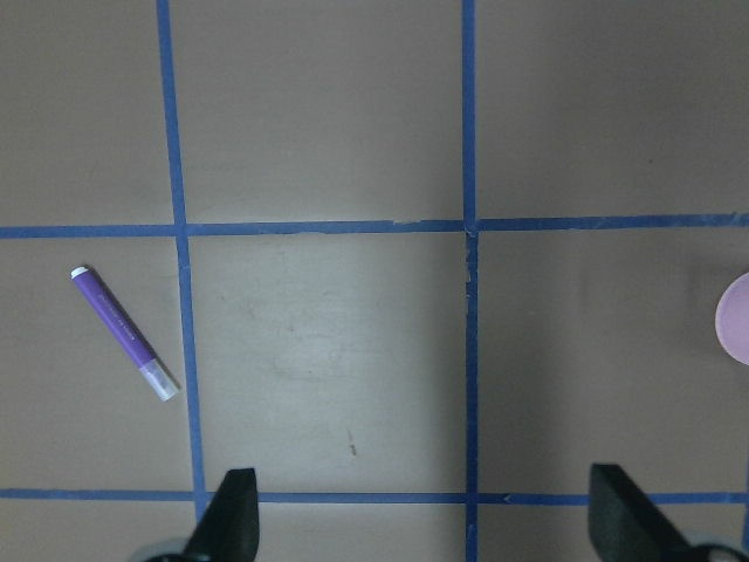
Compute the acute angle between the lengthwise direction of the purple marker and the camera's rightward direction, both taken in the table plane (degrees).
56 degrees
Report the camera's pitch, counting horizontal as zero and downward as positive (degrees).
82 degrees
